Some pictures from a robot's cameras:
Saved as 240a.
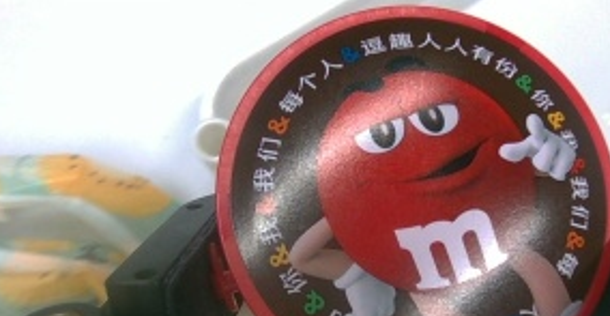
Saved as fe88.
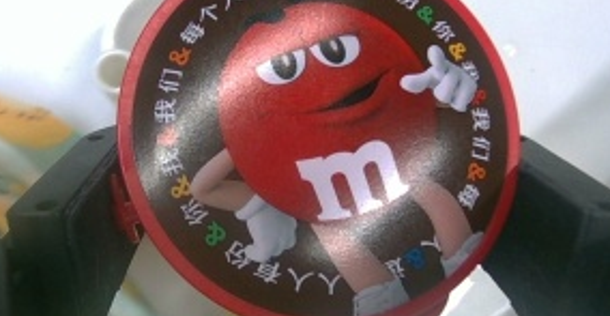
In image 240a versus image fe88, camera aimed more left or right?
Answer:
Left
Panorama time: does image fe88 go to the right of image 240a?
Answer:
Yes
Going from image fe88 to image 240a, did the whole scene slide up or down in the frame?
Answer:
Down
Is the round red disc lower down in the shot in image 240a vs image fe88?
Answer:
Yes
